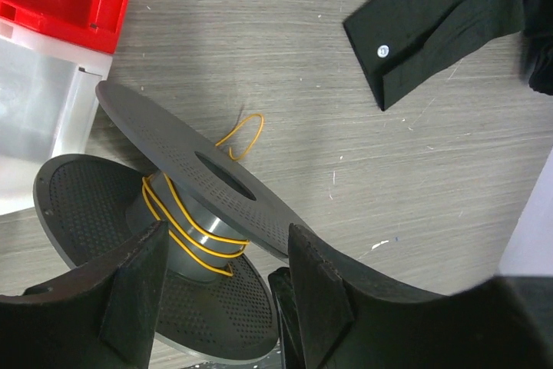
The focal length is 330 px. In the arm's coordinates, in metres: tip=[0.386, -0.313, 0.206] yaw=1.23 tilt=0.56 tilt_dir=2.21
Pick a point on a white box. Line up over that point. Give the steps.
White box: pixel (3, 81)
Going straight down, the gripper lands at: (220, 215)
Gap right in the picture ≈ -0.120 m
Gap up in the picture ≈ 0.049 m
Picture right, in the arm's axes = (cos(yaw), sin(yaw)) = (cos(1.23), sin(1.23)) = (0.334, 0.942)
Picture up, in the arm's axes = (-sin(yaw), cos(yaw)) = (-0.942, 0.334)
Move = gap right * picture right + gap up * picture up = -0.120 * (0.334, 0.942) + 0.049 * (-0.942, 0.334) = (-0.086, -0.097) m
Goal = tip + move = (0.386, -0.313) + (-0.086, -0.097) = (0.300, -0.410) m
Length of the move = sqrt((-0.086)^2 + (-0.097)^2) = 0.130 m
Lined up before moving (within 0.02 m)? 0.130 >= 0.02, so no
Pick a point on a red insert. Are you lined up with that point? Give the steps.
Red insert: pixel (82, 22)
Going straight down, the gripper lands at: (220, 215)
Gap right in the picture ≈ -0.054 m
Gap up in the picture ≈ 0.088 m
Picture right, in the arm's axes = (cos(yaw), sin(yaw)) = (cos(1.23), sin(1.23)) = (0.334, 0.942)
Picture up, in the arm's axes = (-sin(yaw), cos(yaw)) = (-0.942, 0.334)
Move = gap right * picture right + gap up * picture up = -0.054 * (0.334, 0.942) + 0.088 * (-0.942, 0.334) = (-0.101, -0.021) m
Goal = tip + move = (0.386, -0.313) + (-0.101, -0.021) = (0.285, -0.334) m
Length of the move = sqrt((-0.101)^2 + (-0.021)^2) = 0.103 m
Lined up (within 0.02 m)? 0.103 >= 0.02, so no
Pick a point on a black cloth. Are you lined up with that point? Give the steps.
Black cloth: pixel (432, 31)
Going straight down, the gripper lands at: (220, 215)
Gap right in the picture ≈ 0.283 m
Gap up in the picture ≈ 0.087 m
Picture right, in the arm's axes = (cos(yaw), sin(yaw)) = (cos(1.23), sin(1.23)) = (0.334, 0.942)
Picture up, in the arm's axes = (-sin(yaw), cos(yaw)) = (-0.942, 0.334)
Move = gap right * picture right + gap up * picture up = 0.283 * (0.334, 0.942) + 0.087 * (-0.942, 0.334) = (0.013, 0.296) m
Goal = tip + move = (0.386, -0.313) + (0.013, 0.296) = (0.399, -0.017) m
Length of the move = sqrt(0.013^2 + 0.296^2) = 0.296 m
Lined up (within 0.02 m)? 0.296 >= 0.02, so no
